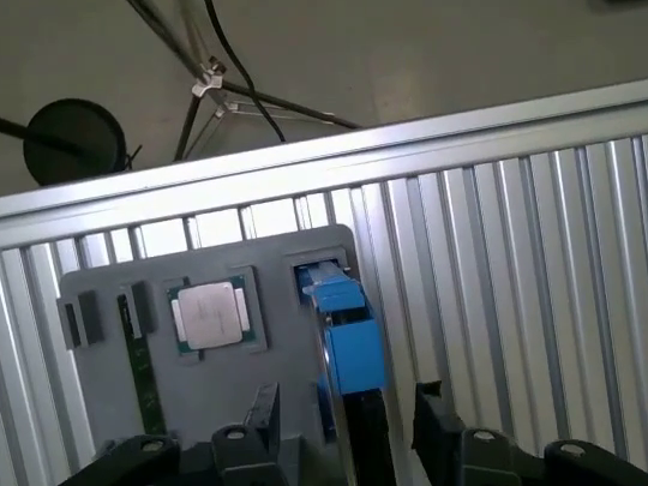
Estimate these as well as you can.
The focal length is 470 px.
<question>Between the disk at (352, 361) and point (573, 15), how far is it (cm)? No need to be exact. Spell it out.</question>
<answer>one hundred twenty-seven centimetres</answer>
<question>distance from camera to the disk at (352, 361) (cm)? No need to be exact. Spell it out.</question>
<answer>seventeen centimetres</answer>
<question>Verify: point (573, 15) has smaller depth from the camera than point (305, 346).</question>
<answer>nope</answer>
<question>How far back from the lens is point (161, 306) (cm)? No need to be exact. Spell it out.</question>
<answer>thirty-two centimetres</answer>
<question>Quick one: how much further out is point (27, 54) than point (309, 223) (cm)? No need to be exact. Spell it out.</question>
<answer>seventy-six centimetres</answer>
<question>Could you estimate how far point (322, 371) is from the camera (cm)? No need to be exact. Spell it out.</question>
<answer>thirty-three centimetres</answer>
